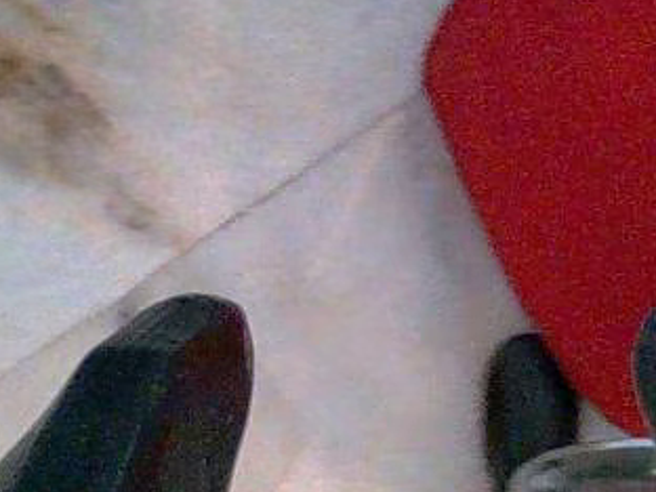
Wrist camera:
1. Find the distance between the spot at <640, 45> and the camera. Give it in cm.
The camera is 41.3 centimetres from the spot at <640, 45>.
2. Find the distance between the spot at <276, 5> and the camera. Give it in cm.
The camera is 65.5 centimetres from the spot at <276, 5>.
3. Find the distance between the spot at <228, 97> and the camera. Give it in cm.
The camera is 65.8 centimetres from the spot at <228, 97>.
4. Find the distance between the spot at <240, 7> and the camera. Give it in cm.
The camera is 65.9 centimetres from the spot at <240, 7>.
